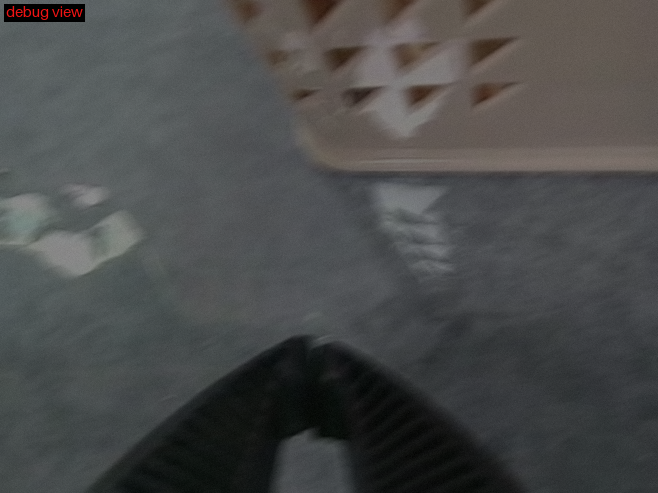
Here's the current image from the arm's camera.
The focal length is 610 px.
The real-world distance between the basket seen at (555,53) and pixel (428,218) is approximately 6 cm.
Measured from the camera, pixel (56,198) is 22 cm away.
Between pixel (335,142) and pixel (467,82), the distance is 5 cm.
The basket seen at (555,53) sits 12 cm from the camera.
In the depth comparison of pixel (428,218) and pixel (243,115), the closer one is pixel (428,218).
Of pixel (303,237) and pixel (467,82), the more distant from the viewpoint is pixel (303,237).
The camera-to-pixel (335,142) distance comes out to 18 cm.
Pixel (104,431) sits 18 cm from the camera.
